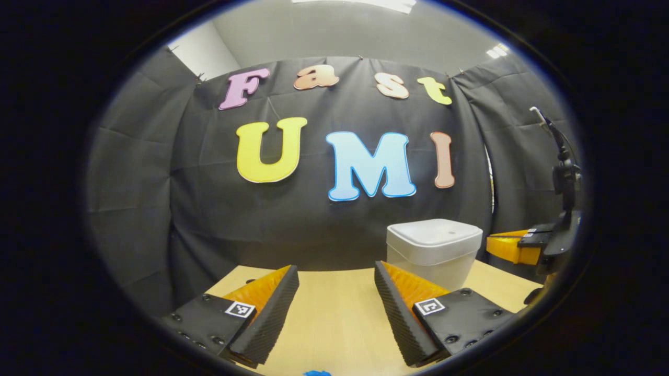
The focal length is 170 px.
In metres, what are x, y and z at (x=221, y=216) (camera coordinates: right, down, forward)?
(-0.380, 0.103, 0.472)

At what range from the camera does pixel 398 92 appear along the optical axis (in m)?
0.510

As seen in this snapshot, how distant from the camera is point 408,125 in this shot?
1.665 ft

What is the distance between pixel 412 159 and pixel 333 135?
270mm

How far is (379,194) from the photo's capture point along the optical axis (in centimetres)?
49.6

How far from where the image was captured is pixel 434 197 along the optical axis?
1.658 feet

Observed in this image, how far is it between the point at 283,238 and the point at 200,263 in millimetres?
420

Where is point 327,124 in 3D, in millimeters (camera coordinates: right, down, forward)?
(-16, -237, 493)

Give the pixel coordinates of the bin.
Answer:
(433, 253)

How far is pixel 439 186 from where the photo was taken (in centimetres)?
50.2

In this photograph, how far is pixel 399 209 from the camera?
49.9 cm

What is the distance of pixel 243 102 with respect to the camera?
1.597ft

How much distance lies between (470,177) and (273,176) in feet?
2.387

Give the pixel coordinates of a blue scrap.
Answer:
[316, 375]

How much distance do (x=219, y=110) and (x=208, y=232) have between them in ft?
1.750

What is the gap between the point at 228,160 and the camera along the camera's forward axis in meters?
0.478
